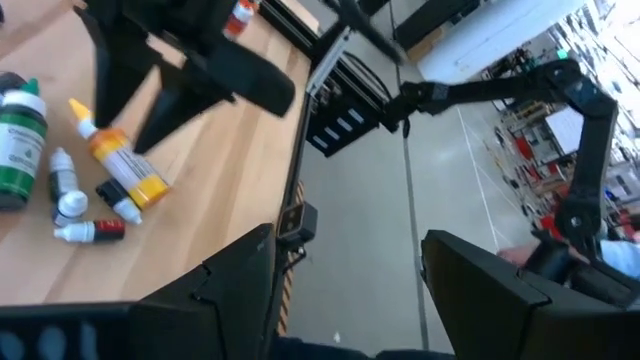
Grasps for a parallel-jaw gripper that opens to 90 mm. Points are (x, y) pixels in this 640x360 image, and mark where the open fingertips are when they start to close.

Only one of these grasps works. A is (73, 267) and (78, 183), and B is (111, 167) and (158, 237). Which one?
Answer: A

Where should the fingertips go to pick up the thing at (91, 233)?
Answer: [[52, 183], [114, 264]]

